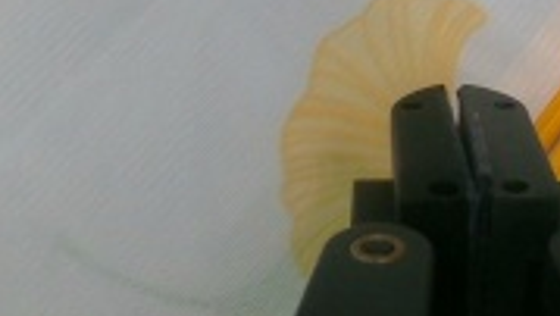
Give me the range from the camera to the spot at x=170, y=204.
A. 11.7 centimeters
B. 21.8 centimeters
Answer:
A. 11.7 centimeters
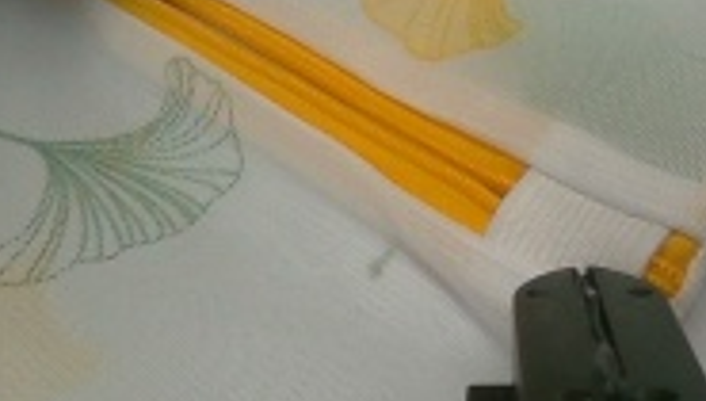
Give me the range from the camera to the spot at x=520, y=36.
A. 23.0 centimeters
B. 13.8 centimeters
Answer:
B. 13.8 centimeters
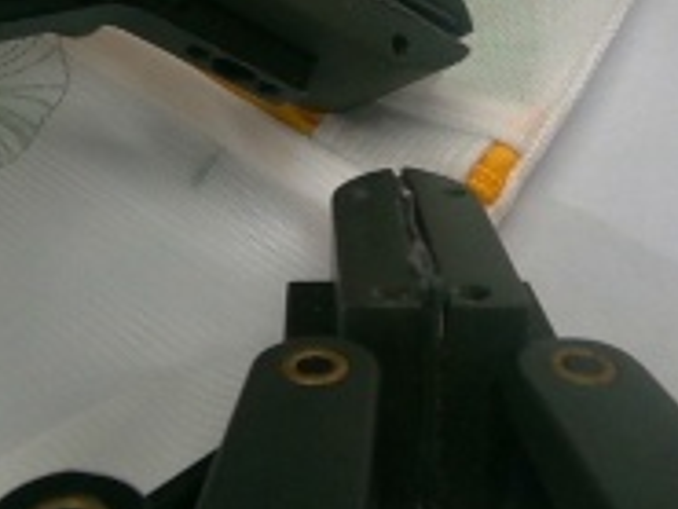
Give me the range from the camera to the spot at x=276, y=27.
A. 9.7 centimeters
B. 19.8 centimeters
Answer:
A. 9.7 centimeters
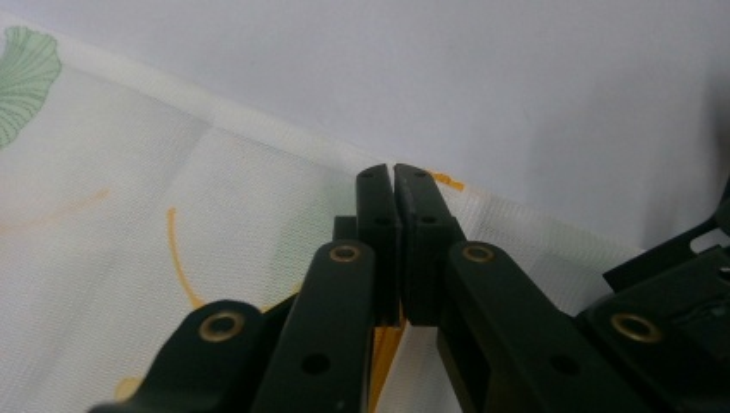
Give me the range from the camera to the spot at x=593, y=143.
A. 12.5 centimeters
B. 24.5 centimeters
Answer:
A. 12.5 centimeters
